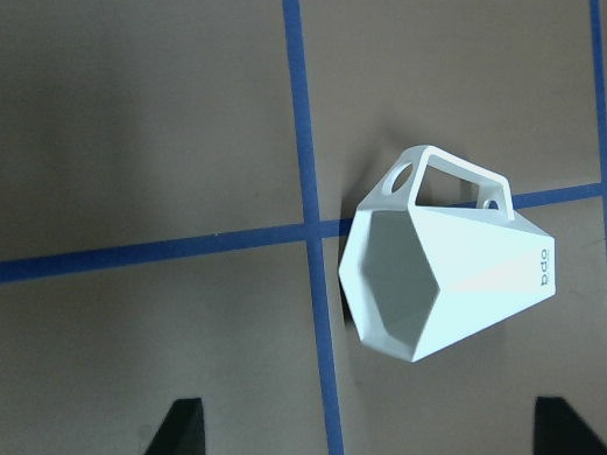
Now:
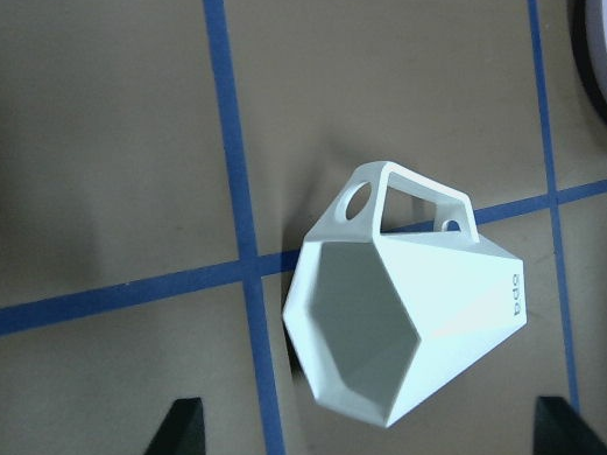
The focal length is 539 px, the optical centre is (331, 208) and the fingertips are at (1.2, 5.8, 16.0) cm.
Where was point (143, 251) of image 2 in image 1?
[229, 211]
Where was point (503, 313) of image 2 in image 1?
[530, 282]
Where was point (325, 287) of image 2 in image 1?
[374, 250]
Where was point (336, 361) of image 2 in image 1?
[380, 311]
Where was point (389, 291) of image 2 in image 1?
[418, 251]
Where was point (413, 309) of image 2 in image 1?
[436, 267]
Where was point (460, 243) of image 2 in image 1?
[495, 219]
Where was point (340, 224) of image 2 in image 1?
[385, 196]
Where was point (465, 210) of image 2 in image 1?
[503, 191]
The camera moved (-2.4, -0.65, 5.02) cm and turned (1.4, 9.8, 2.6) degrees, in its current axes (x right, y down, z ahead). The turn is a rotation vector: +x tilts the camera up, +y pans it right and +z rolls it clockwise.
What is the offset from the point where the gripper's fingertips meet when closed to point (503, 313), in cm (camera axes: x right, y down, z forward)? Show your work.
In image 1: (530, 282)
Lens distortion: small
Corrected for the turn = (530, 282) rotated by (-1.4, -9.8, -2.6) degrees = (434, 285)
Parallax in x = 434 - 503 = -69 px
Pixels from centre = 434 - 331 = 103 px
Depth = (focal length * move right - pixels from centre * move ahead) / parallax = (539 * (-2.4) - 103 * 5.02) / (-69) = (-1293.6 - 517.06) / (-69) = -1810.66 / (-69) = 26.2 cm
Right of the camera = (x - centre x) * depth / focal length = (503 - 331) * 26.2 / 539 = 8.4 cm
Down from the camera = (y - centre y) * depth / focal length = (313 - 208) * 26.2 / 539 = 5.1 cm
Offset = (right, down, depth) - fingertips = (8.4, 5.1, 26.2) - (1.2, 5.8, 16.0) = (7.2, -0.7, 10.2) cm
Would the fingertips close on that exact spot? no
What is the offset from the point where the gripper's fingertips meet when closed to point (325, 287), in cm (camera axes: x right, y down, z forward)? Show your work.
In image 1: (374, 250)
Lens distortion: small
Corrected for the turn = (374, 250) rotated by (-1.4, -9.8, -2.6) degrees = (284, 263)
Parallax in x = 284 - 325 = -41 px
Pixels from centre = 284 - 331 = -47 px
Depth = (focal length * move right - pixels from centre * move ahead) / parallax = (539 * (-2.4) - (-47) * 5.02) / (-41) = (-1293.6 - (-235.94)) / (-41) = -1057.66 / (-41) = 25.8 cm
Right of the camera = (x - centre x) * depth / focal length = (325 - 331) * 25.8 / 539 = -0.3 cm
Down from the camera = (y - centre y) * depth / focal length = (287 - 208) * 25.8 / 539 = 3.8 cm
Offset = (right, down, depth) - fingertips = (-0.3, 3.8, 25.8) - (1.2, 5.8, 16.0) = (-1.5, -2.0, 9.8) cm
Would the fingertips close on that exact spot? no
